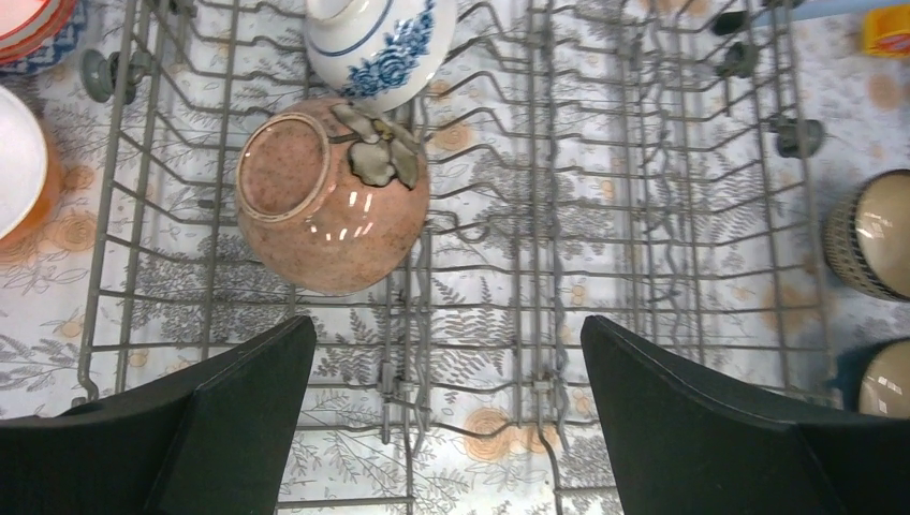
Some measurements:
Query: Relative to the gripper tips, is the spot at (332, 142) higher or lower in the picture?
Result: higher
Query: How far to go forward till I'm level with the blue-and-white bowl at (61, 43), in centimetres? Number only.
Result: 21.5
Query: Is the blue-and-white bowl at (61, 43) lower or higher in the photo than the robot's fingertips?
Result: higher
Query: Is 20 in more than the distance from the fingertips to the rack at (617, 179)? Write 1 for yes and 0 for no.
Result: 1
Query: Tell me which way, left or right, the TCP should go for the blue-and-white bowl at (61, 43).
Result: left
